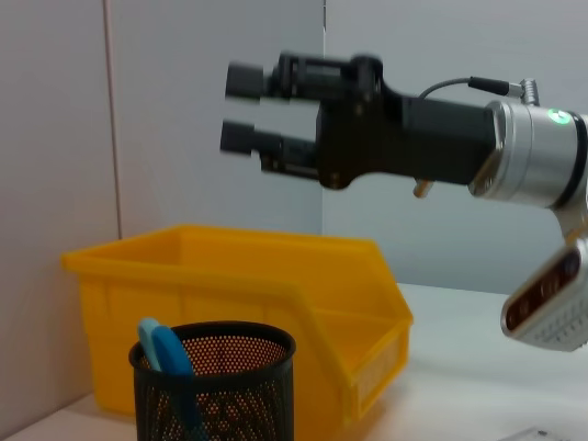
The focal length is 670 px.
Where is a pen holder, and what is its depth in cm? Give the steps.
Location: (213, 438)
Opposite edges: (136, 422), (293, 424)
Span in the image = sqrt((293 - 136)^2 + (424 - 422)^2) = 157 px
Actual span ≈ 7.6 cm
Depth = focal length * actual span / span in the image = 670 * 7.6 / 157 = 32.4 cm
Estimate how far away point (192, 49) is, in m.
0.62
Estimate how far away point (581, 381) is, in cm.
56.5
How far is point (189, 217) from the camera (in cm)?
64.2
